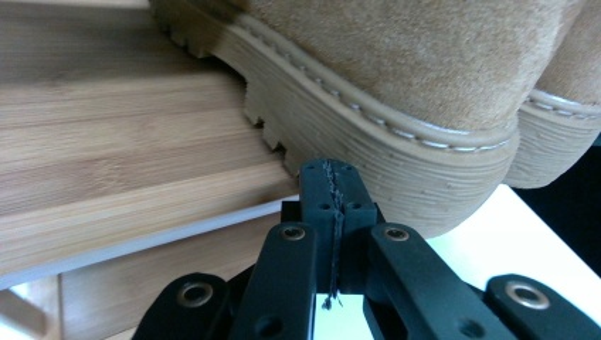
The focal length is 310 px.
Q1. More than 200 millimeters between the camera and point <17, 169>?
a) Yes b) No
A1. b) No

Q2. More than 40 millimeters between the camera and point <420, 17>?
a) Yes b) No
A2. a) Yes

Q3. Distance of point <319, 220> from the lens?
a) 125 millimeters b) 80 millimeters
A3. b) 80 millimeters

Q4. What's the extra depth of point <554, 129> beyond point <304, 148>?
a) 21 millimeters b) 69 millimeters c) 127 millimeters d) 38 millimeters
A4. d) 38 millimeters

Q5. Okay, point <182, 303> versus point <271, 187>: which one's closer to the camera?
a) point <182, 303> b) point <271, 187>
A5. a) point <182, 303>

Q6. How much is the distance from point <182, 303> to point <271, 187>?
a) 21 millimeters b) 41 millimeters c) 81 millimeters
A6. c) 81 millimeters

